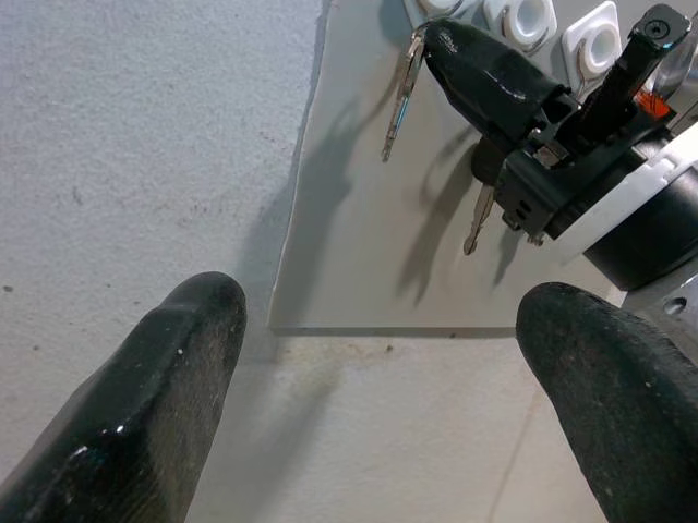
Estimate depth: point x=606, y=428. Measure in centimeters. Around 7.1 centimeters.
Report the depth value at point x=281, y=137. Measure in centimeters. It's roughly 22.5 centimeters from the lens.
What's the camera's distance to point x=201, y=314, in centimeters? About 7.6 centimeters.
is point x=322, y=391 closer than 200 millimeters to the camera Nope
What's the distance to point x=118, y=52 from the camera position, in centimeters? Somewhere near 18.5 centimeters.
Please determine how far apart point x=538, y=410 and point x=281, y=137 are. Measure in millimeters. It's about 346 millimeters.
